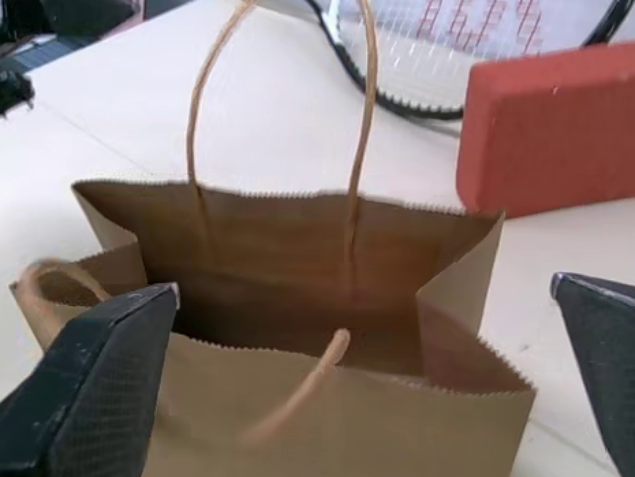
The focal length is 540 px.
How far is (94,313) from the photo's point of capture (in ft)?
0.26

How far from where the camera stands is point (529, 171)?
405mm

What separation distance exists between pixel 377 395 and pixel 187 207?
130mm

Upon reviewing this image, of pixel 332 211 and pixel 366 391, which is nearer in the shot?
pixel 366 391

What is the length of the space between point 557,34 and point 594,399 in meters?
0.45

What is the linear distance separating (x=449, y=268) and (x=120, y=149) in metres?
0.44

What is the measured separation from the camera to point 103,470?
68 millimetres

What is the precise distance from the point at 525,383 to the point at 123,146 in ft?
1.57

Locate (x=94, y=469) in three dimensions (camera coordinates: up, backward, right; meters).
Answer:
(-0.028, -0.066, -0.027)

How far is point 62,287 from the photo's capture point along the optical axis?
0.21 m

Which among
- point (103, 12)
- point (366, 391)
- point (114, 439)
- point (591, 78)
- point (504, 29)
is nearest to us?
point (114, 439)

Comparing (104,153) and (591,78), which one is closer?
(591,78)

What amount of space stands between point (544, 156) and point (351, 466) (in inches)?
11.35

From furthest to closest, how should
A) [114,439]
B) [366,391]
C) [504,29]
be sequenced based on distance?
1. [504,29]
2. [366,391]
3. [114,439]

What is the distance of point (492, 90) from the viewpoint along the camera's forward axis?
1.221 ft

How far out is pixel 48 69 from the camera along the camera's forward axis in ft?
2.25

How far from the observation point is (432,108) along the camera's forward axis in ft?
1.70

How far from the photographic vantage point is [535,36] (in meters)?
0.47

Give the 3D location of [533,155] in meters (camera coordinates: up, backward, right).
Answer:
(0.061, -0.396, 0.159)

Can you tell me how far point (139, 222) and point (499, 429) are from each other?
0.602 ft

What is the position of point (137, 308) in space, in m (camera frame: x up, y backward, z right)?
(-0.011, -0.084, -0.028)

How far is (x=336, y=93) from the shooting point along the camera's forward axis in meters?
0.59

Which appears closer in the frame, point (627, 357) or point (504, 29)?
point (627, 357)
